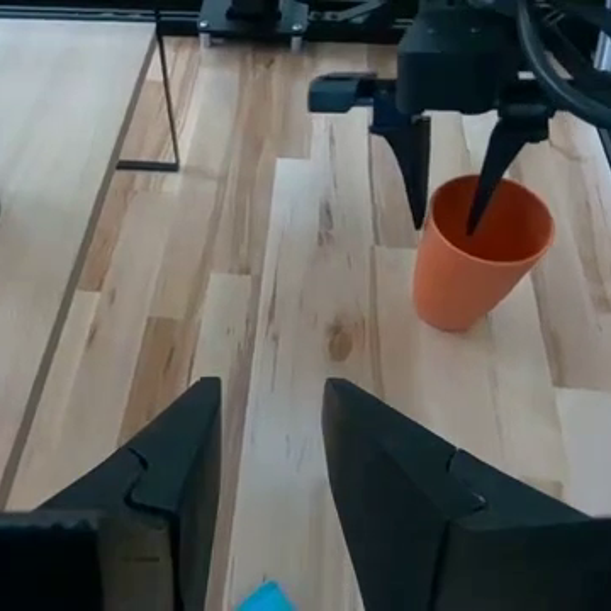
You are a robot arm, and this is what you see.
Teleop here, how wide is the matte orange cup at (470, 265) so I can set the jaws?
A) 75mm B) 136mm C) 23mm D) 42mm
A
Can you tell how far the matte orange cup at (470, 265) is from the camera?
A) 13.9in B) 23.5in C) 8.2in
A
